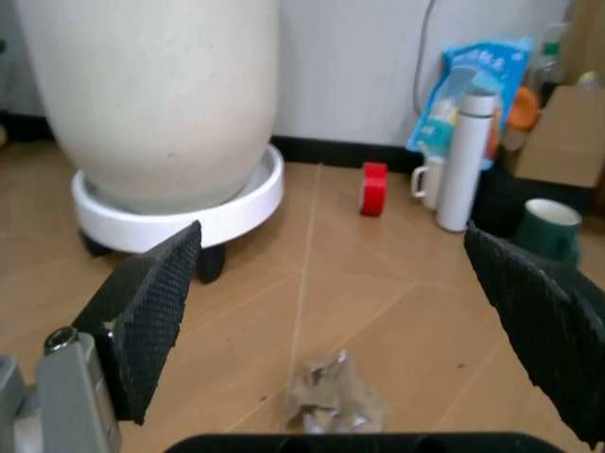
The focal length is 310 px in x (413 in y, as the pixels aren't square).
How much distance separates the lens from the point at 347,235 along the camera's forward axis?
665 mm

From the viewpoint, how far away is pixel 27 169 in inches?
34.18

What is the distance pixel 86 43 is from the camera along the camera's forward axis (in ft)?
1.23

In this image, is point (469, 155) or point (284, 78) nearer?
point (469, 155)

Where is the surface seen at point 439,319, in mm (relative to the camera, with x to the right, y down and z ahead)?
(222, 109, 491)

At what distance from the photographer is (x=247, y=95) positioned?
469 millimetres

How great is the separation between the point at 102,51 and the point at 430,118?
2.238 ft

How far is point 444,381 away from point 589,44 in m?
0.69

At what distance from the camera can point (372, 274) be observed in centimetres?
57.2

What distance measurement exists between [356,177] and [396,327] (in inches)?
18.60

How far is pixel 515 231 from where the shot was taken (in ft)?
2.06

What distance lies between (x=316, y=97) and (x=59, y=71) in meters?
0.63

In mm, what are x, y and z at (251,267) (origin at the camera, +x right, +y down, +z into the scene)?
(-92, 54, 573)

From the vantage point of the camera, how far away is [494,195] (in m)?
0.65

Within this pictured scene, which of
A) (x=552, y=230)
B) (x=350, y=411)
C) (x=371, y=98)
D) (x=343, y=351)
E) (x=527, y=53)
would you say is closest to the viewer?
(x=350, y=411)

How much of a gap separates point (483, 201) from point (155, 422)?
2.254 ft

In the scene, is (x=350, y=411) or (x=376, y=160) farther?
(x=376, y=160)

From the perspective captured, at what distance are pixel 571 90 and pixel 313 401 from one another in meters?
0.62

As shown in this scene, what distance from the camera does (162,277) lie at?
0.290 ft

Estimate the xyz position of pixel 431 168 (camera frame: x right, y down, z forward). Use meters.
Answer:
(0.309, -0.108, 0.723)

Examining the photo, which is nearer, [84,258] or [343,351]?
[343,351]

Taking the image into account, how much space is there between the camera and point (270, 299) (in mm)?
512

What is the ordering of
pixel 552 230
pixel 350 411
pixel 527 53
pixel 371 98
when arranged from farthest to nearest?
pixel 371 98 > pixel 527 53 > pixel 552 230 > pixel 350 411
